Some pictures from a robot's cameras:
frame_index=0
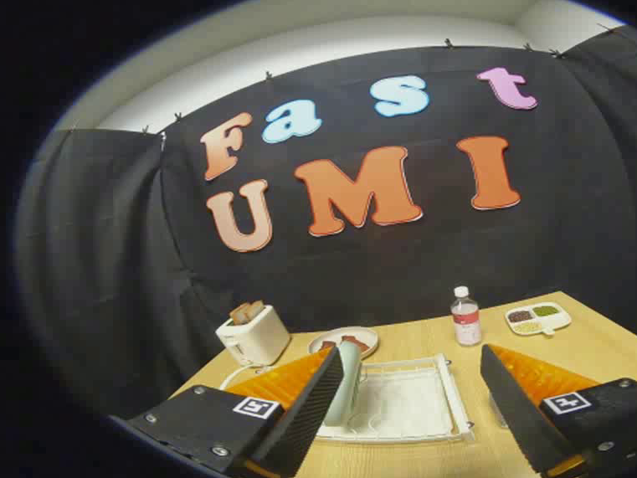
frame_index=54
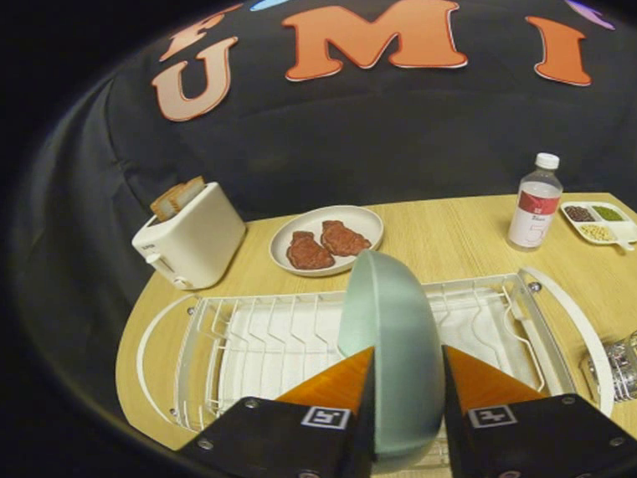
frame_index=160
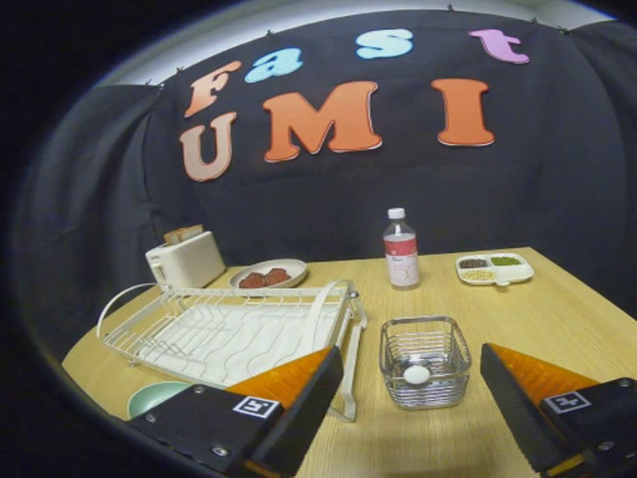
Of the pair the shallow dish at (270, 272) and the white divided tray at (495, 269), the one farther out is the shallow dish.
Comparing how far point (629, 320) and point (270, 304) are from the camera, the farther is point (270, 304).
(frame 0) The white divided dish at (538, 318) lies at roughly 48 cm from the camera.
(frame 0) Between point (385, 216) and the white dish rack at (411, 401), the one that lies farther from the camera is point (385, 216).
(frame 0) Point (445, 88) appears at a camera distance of 69 cm.
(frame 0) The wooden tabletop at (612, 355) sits 23 cm from the camera.
